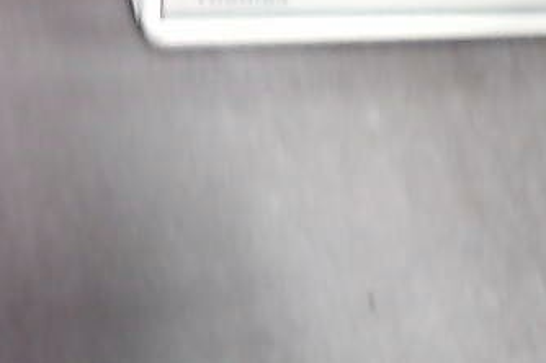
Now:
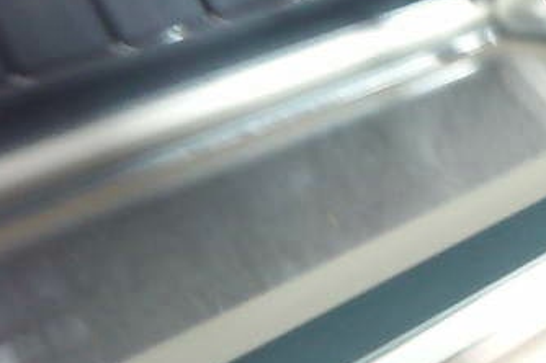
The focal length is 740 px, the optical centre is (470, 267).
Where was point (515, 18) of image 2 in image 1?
out of view
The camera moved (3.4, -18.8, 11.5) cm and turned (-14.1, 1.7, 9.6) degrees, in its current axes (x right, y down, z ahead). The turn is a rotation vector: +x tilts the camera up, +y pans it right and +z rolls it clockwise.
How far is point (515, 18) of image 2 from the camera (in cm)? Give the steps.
In image 1: out of view, so can't triangulate
Depth: about 28.4 cm
